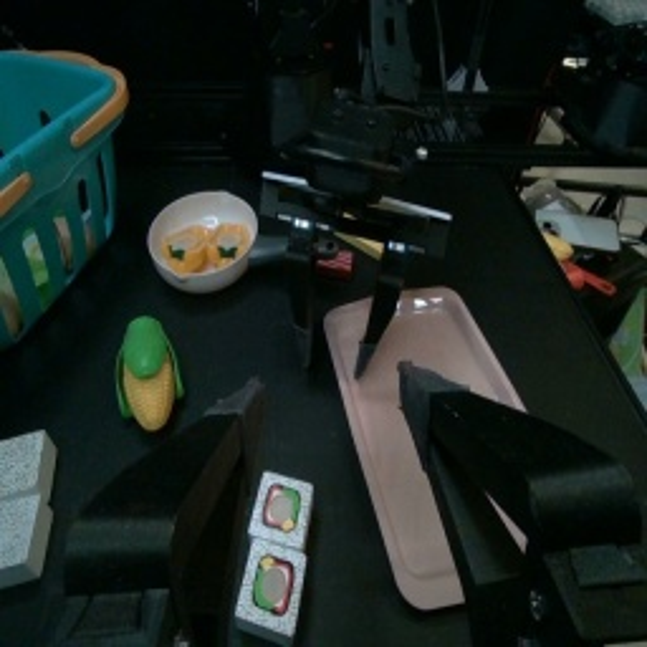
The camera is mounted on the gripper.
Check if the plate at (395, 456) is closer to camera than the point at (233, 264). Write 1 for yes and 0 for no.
1
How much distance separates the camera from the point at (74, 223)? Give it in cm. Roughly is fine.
38 centimetres
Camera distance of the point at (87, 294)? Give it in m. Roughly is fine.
0.40 metres
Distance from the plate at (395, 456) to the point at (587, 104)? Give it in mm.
545 millimetres
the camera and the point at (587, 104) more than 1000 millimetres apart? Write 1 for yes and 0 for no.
0
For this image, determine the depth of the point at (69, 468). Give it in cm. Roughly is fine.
30 centimetres
